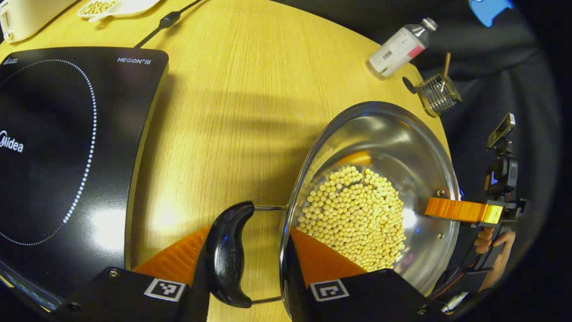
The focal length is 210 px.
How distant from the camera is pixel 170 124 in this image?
7.07 inches

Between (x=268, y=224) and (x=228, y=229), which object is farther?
(x=268, y=224)

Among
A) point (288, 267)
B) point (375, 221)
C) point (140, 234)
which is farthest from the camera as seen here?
point (375, 221)

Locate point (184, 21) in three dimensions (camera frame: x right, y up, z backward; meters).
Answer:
(-0.139, 0.231, -0.211)

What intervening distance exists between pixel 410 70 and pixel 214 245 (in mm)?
648

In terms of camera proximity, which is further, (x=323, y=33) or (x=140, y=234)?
(x=323, y=33)

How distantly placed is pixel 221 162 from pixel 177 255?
0.117m

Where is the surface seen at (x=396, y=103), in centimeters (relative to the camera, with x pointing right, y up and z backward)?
(22.8, 12.2, -36.6)

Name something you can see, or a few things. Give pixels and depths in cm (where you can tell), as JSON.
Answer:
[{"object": "table", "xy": [236, 93], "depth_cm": 22.1}, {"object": "induction cooktop", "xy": [53, 158]}]

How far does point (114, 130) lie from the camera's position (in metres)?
0.116

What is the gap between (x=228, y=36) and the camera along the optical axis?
236 mm

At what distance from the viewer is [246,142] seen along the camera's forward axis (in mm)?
212

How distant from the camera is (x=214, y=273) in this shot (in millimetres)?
94

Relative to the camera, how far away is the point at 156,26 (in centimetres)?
18.8

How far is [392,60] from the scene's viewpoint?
12.27 inches

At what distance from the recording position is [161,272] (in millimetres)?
76

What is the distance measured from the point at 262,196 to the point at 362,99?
24.2 cm

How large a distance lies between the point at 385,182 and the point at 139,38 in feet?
1.267
